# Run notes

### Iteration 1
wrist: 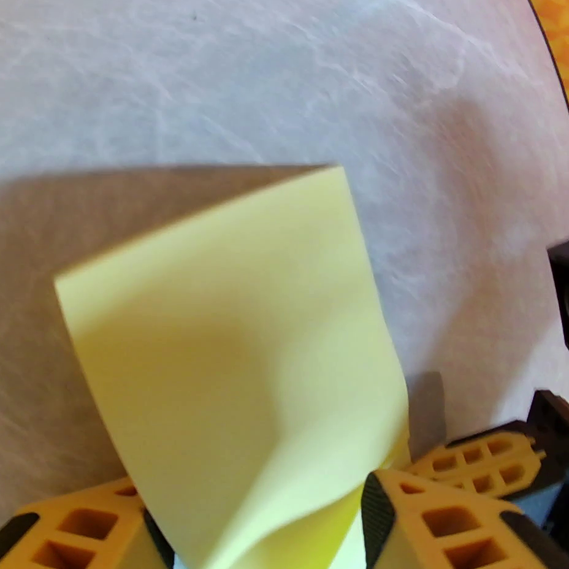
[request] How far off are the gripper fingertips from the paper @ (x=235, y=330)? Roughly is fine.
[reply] 0.04 m

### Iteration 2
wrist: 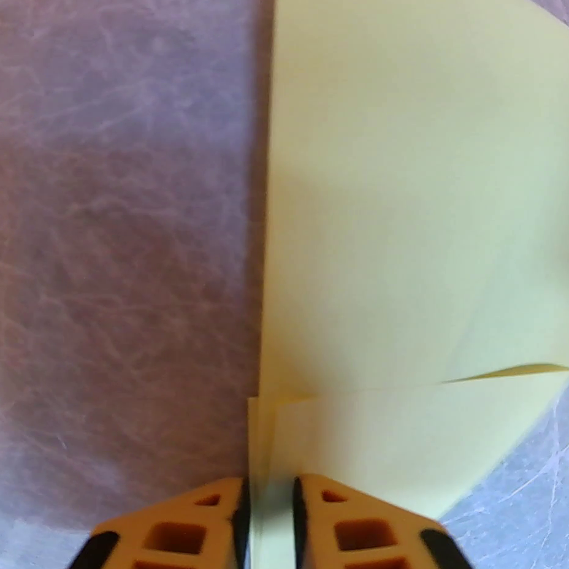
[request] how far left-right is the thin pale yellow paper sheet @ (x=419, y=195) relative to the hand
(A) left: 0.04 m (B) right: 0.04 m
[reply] (B)
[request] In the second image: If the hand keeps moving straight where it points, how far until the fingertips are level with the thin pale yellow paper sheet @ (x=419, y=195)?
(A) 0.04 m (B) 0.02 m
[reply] (B)
